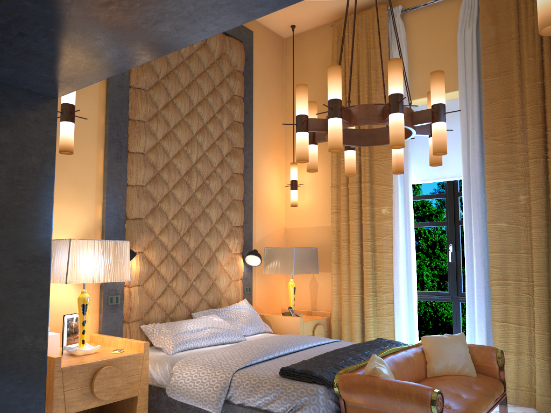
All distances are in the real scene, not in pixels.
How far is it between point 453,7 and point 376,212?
2.26m

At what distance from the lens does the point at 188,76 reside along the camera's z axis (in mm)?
4728

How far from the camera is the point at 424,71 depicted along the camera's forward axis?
5.08 m

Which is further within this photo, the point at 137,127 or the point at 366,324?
the point at 366,324

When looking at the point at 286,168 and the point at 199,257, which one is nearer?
the point at 199,257

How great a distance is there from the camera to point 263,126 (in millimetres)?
5817

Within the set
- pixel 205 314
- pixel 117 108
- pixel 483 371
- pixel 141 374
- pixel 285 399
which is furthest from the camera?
pixel 205 314

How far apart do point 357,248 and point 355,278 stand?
33 cm

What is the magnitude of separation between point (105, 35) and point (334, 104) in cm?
152

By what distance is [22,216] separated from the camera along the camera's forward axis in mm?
2254

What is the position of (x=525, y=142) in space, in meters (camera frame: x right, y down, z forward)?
(2.26, -0.67, 4.31)

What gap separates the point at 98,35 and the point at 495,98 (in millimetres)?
3883

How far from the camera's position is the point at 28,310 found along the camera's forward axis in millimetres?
2252

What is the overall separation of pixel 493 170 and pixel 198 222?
2858 mm

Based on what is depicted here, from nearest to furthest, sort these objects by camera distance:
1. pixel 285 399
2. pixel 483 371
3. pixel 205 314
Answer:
pixel 285 399
pixel 483 371
pixel 205 314

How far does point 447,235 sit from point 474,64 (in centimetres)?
174

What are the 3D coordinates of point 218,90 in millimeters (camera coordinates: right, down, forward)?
(-612, -1347, 5099)

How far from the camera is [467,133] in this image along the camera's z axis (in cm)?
467

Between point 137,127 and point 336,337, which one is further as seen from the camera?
point 336,337

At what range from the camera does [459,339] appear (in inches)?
147

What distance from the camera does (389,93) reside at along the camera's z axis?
284cm

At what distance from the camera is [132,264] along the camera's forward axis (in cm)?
408

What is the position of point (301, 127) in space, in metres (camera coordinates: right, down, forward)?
(0.17, -0.60, 3.21)
